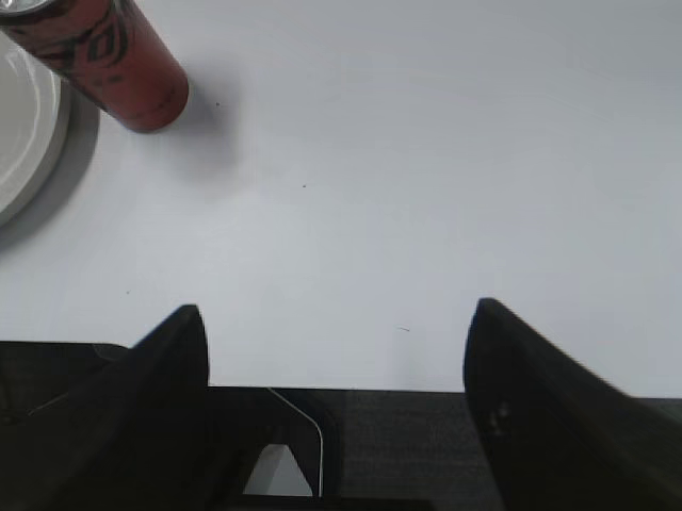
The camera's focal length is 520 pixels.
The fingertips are 8.1 inches off the table.
